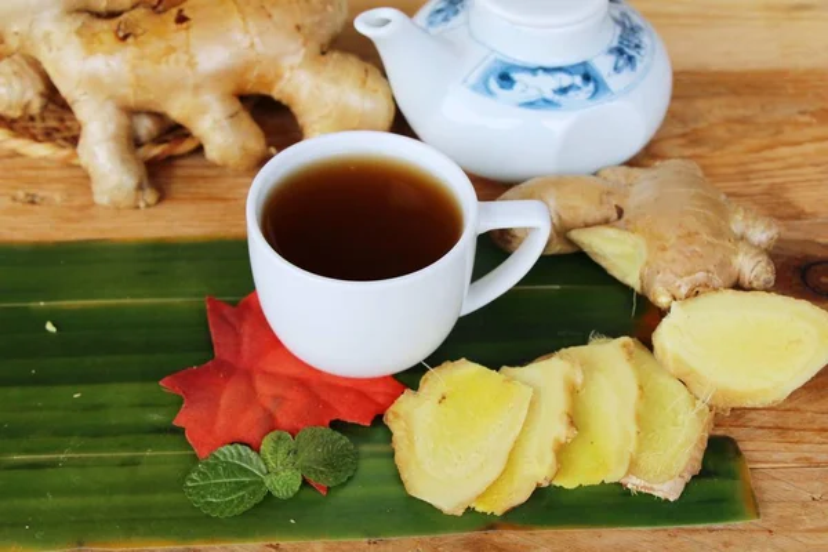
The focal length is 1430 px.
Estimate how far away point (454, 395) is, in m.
0.447
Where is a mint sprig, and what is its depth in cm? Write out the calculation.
Location: (269, 469)
Edge pixels: (184, 491), (355, 447)
Size in the image = sqrt((355 - 184)^2 + (491 - 447)^2) = 177 px
Actual size: about 5.5 cm
Depth = focal length * actual size / size in the image = 1430 * 5.5 / 177 = 44.4 cm
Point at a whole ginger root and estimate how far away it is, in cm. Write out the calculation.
Location: (656, 229)
Edge pixels: (501, 196), (769, 257)
Size in the image = sqrt((769 - 501)^2 + (257 - 196)^2) = 275 px
Actual size: about 9.5 cm
Depth = focal length * actual size / size in the image = 1430 * 9.5 / 275 = 49.4 cm
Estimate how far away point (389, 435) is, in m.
0.457
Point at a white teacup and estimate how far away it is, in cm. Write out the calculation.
Location: (388, 302)
Edge pixels: (261, 300), (548, 228)
Size in the image = sqrt((548 - 261)^2 + (300 - 228)^2) = 296 px
Actual size: about 9.1 cm
Depth = focal length * actual size / size in the image = 1430 * 9.1 / 296 = 44.0 cm
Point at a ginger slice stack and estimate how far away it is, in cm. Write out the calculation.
Location: (545, 428)
Edge pixels: (393, 442), (708, 411)
Size in the image = sqrt((708 - 393)^2 + (442 - 411)^2) = 317 px
Actual size: about 9.8 cm
Depth = focal length * actual size / size in the image = 1430 * 9.8 / 317 = 44.2 cm
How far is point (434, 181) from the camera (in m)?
0.453
